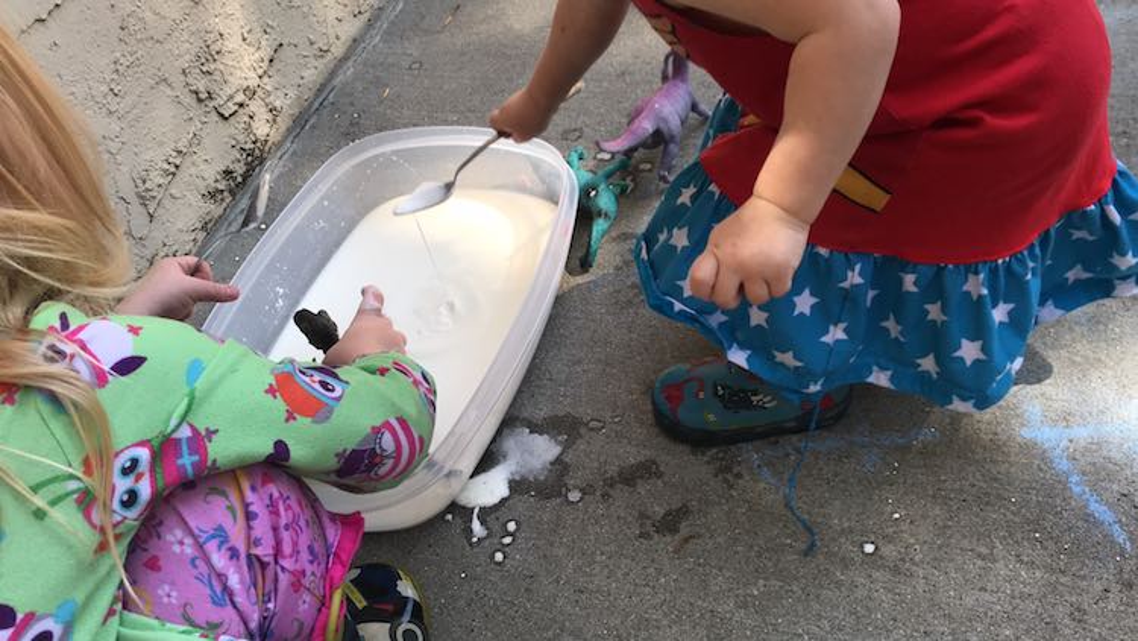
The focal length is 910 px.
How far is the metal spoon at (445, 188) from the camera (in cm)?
130.1
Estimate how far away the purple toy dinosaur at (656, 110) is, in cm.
131.8
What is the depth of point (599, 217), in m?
1.289
